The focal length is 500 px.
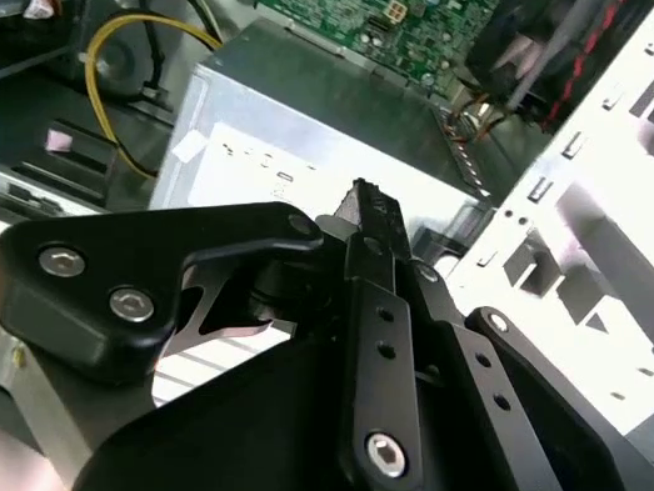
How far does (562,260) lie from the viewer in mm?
412

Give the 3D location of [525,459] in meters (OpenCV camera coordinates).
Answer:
(0.030, 0.032, 0.074)

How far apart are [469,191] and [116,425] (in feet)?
0.617

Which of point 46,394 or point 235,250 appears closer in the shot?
point 46,394

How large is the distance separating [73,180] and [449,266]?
0.580ft

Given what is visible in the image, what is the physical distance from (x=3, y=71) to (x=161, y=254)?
0.258 m

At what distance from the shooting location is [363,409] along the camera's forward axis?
7.1 centimetres

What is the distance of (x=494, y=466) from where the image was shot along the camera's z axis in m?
0.072

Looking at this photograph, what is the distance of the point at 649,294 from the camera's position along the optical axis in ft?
1.056

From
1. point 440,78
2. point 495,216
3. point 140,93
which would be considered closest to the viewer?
point 495,216

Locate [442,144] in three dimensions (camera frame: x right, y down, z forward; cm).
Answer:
(6.3, -5.5, 26.9)

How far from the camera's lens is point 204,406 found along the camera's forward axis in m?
0.069

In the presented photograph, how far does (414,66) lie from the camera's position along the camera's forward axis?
328 millimetres

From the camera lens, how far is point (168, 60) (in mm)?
344

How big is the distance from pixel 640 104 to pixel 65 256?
1.146 ft

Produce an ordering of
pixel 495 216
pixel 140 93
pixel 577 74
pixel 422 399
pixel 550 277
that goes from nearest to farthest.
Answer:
pixel 422 399 → pixel 577 74 → pixel 495 216 → pixel 140 93 → pixel 550 277

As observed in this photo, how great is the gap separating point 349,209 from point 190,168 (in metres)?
0.095

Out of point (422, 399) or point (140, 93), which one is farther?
point (140, 93)

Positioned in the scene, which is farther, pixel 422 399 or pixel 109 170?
pixel 109 170

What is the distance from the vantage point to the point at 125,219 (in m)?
0.093

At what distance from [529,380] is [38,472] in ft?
1.405

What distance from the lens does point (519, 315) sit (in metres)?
0.452

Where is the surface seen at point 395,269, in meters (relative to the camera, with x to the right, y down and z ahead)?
(0.018, 0.006, 0.131)
